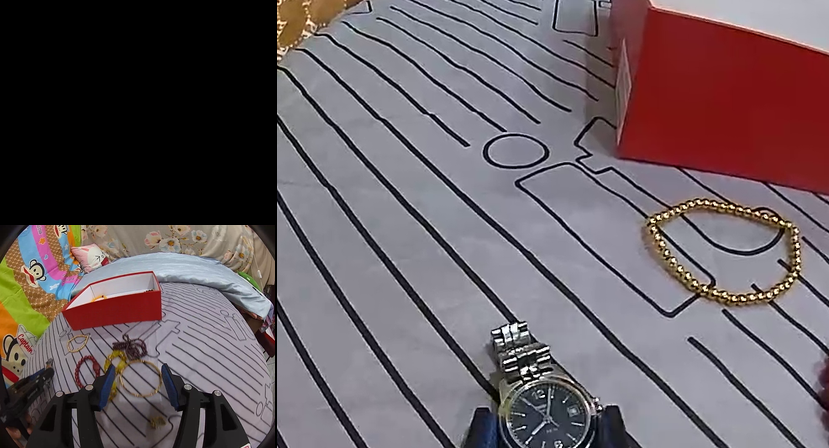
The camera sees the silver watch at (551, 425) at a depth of 112 millimetres.
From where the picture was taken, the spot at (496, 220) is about 175 millimetres away.
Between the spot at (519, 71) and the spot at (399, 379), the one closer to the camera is the spot at (399, 379).
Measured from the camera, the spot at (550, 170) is 198 millimetres away.
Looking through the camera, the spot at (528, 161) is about 200 millimetres away.
